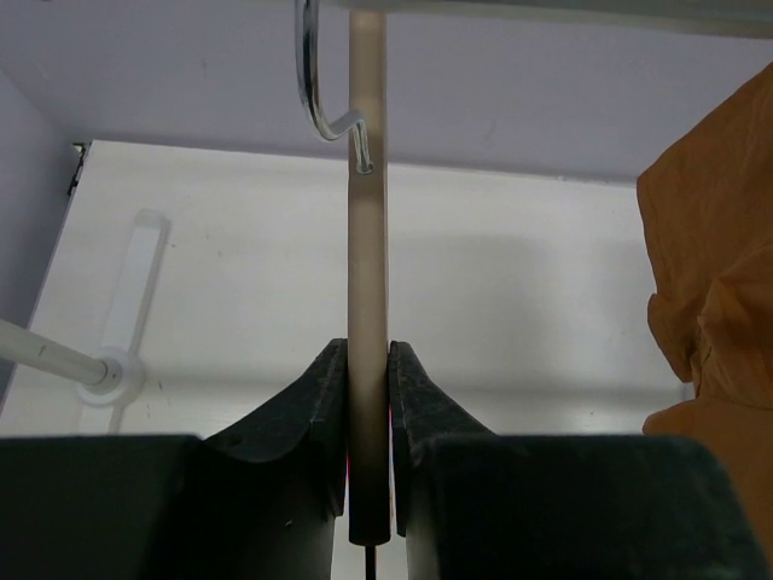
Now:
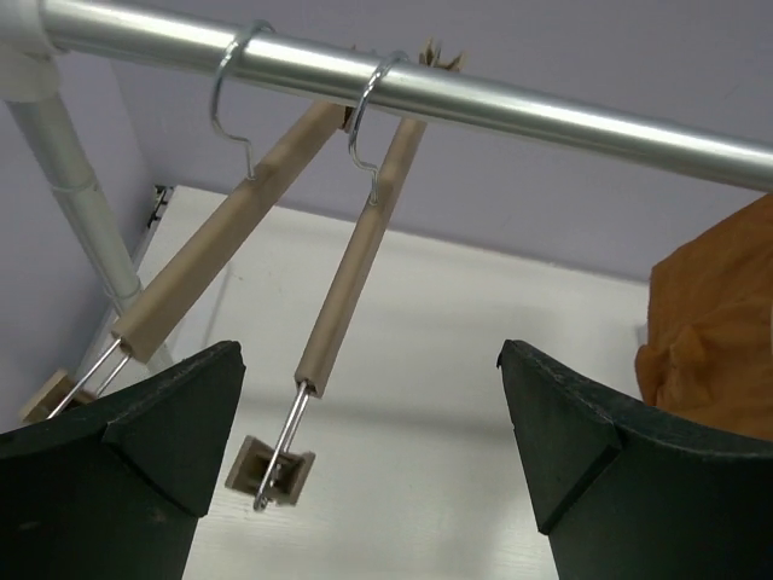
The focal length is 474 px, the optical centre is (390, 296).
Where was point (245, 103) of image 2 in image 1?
[118, 22]
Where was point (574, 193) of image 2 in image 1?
[572, 81]
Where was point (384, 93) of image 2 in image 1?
moved
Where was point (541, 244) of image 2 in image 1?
[541, 154]
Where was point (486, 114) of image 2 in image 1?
moved
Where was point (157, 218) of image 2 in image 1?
[76, 183]
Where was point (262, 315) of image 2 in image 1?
[201, 285]
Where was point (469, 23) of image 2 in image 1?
out of view
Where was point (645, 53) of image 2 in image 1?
out of view
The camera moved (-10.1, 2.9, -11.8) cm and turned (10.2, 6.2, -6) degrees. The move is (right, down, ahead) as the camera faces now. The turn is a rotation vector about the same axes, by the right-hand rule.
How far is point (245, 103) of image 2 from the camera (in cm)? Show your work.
Match in image 1: (118, 22)
Lens distortion: small
Without the rotation = (118, 22) rotated by (-10.2, -6.2, 6) degrees = (100, 84)
Parallax in x = 100 − 245 = -145 px
Pixels from centre = 100 − 390 = -290 px
Depth = (focal length × move right − pixels from centre × move ahead) / parallax = (474 × (-10.1) − (-290) × (-11.8)) / (-145) = (-4787.4 − 3422) / (-145) = -8209.4 / (-145) = 56.6 cm
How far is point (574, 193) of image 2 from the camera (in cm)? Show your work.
Match in image 1: (572, 81)
Lens distortion: small
Without the rotation = (572, 81) rotated by (-10.2, -6.2, 6) degrees = (522, 197)
Parallax in x = 522 − 574 = -52 px
Pixels from centre = 522 − 390 = 132 px
Depth = (focal length × move right − pixels from centre × move ahead) / parallax = (474 × (-10.1) − 132 × (-11.8)) / (-52) = (-4787.4 − (-1557.6)) / (-52) = -3229.8 / (-52) = 62.1 cm
